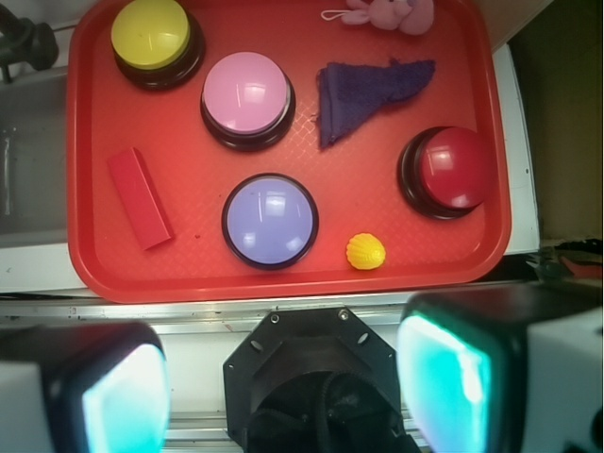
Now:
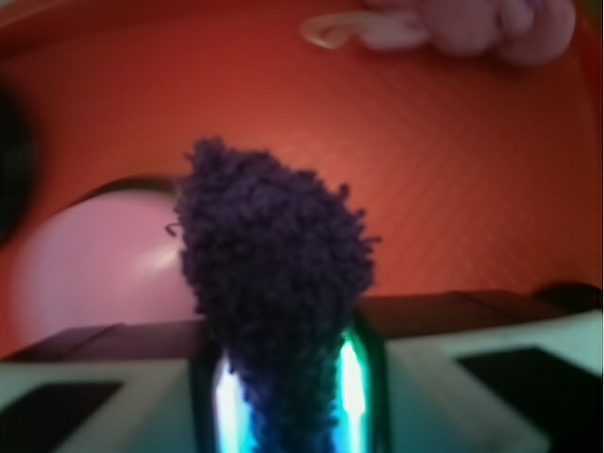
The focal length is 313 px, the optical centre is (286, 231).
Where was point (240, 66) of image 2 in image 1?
[291, 28]
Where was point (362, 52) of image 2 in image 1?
[343, 27]
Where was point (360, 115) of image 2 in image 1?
[340, 51]
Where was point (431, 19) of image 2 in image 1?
[370, 12]
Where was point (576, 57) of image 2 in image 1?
[453, 34]
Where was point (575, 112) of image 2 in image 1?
[450, 60]
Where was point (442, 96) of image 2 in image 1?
[377, 47]
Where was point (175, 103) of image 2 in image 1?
[263, 39]
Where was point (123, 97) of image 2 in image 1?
[241, 35]
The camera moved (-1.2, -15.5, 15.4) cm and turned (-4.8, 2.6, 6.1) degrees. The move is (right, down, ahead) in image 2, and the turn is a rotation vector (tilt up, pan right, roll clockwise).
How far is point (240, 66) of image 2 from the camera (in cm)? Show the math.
Same point in image 1: (291, 28)
Lens distortion: too large to triangulate
Estimated depth ≈ 12.5 cm
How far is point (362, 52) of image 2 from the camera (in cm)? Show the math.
Same point in image 1: (343, 27)
Lens distortion: too large to triangulate
Estimated depth ≈ 12.8 cm
